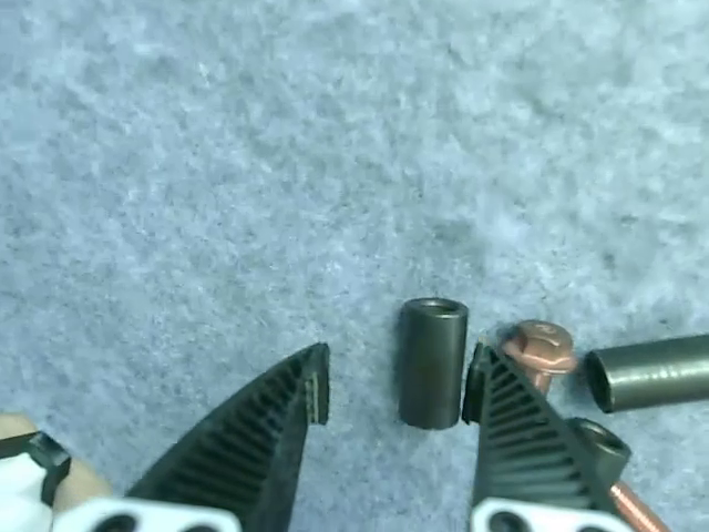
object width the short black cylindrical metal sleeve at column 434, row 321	1.8 cm
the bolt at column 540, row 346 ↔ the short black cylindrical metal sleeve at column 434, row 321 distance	2.9 cm
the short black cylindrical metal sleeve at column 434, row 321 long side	3.6 cm
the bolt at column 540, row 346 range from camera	13.3 cm
